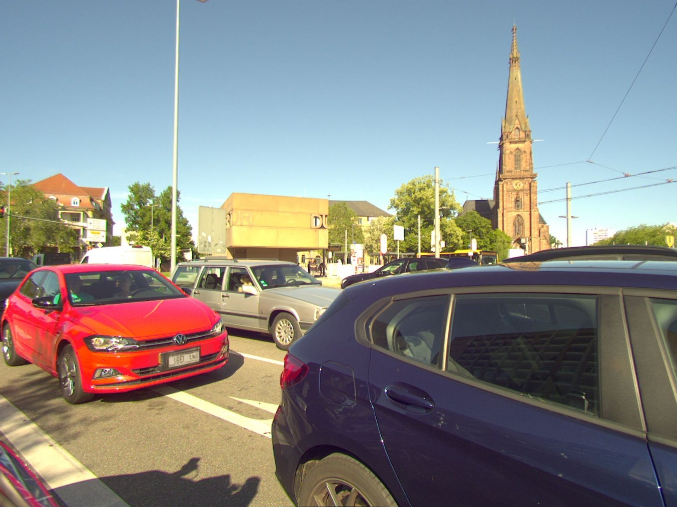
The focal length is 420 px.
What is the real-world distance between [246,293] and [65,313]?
3.02 meters

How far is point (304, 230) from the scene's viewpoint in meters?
40.0

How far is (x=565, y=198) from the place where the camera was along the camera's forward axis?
98.6 ft

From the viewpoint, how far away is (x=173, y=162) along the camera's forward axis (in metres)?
16.4

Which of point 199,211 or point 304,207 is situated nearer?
point 199,211

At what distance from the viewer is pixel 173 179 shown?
16414mm

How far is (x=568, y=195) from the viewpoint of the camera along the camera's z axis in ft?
97.7

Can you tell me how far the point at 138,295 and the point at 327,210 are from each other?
3509cm

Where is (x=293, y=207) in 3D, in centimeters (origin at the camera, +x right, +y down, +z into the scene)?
(-418, -421, 3975)

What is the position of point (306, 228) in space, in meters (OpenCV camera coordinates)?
(-2.99, -2.29, 40.14)

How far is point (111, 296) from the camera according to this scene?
6097mm

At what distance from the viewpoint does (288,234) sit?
129 feet

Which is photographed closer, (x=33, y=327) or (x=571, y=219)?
(x=33, y=327)

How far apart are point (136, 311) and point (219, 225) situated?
10887mm

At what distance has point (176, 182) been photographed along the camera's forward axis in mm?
16466

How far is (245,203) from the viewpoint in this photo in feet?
125

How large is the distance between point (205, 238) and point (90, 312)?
10504 millimetres

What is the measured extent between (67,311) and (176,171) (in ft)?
42.0

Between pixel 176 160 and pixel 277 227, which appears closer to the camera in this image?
pixel 176 160

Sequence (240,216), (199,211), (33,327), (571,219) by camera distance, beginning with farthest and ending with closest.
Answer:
(240,216) → (571,219) → (199,211) → (33,327)

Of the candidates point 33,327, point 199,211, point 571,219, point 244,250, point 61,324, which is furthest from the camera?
point 244,250

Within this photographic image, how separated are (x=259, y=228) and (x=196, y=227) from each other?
24.1 m

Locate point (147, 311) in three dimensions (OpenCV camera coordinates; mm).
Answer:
(-2145, 627, 4781)
